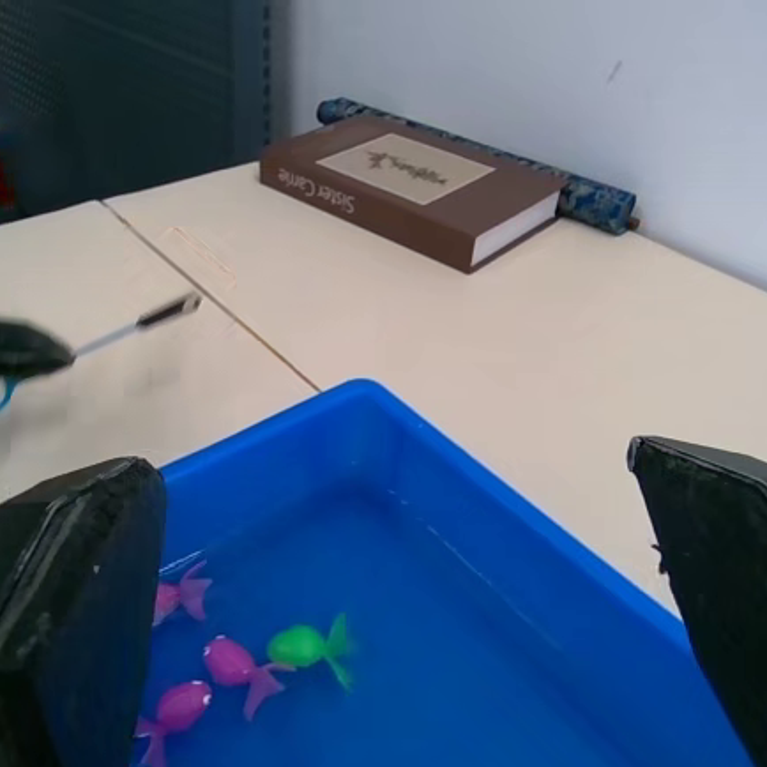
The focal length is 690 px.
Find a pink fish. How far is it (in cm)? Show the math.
Pixel: (230, 663)
Opposite edges: (215, 636), (271, 695)
Span in the image = √((271 - 215)² + (695 - 636)²) = 81 px
Actual span ≈ 3.3 cm
Distance = focal length × actual span / span in the image = 690 × 3.3 / 81 = 28.1 cm
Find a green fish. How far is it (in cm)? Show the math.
Pixel: (301, 645)
Opposite edges: (280, 663), (351, 650)
Span in the image = √((351 - 280)² + (663 - 650)²) = 72 px
Actual span ≈ 3.2 cm
Distance = focal length × actual span / span in the image = 690 × 3.2 / 72 = 30.7 cm
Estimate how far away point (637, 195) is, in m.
0.67
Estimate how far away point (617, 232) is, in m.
0.67
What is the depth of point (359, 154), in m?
0.70
